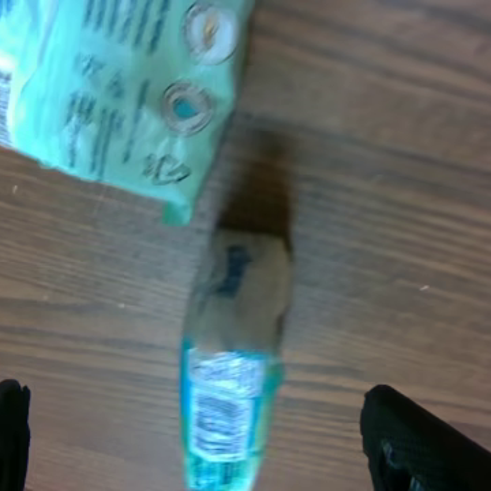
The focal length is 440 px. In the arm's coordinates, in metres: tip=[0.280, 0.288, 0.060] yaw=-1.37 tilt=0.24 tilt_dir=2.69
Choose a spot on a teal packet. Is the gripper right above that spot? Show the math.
Teal packet: pixel (92, 82)
Going straight down, the gripper lands at: (215, 360)
Error right in the picture ≈ -0.033 m
Error up in the picture ≈ 0.055 m
Picture right, in the arm's axes = (cos(yaw), sin(yaw)) = (cos(-1.37), sin(-1.37)) = (0.199, -0.980)
Picture up, in the arm's axes = (-sin(yaw), cos(yaw)) = (0.980, 0.199)
Move = error right × picture right + error up × picture up = -0.033 × (0.199, -0.980) + 0.055 × (0.980, 0.199) = (0.047, 0.043) m
New position = tip + move = (0.280, 0.288) + (0.047, 0.043) = (0.327, 0.331) m
Distance to move = √(0.047² + 0.043²) = 0.064 m
Lined up (within 0.02 m)? 0.064 ≥ 0.02, so no
